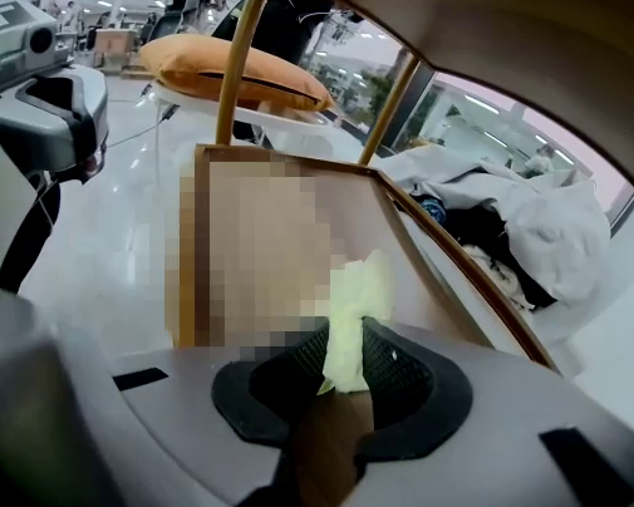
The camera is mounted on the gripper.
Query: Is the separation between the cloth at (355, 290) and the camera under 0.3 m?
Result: yes
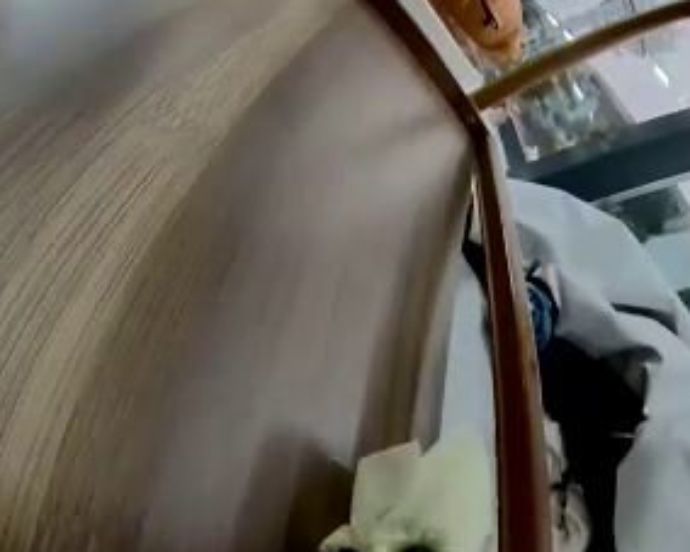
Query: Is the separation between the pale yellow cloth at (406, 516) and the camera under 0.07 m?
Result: no
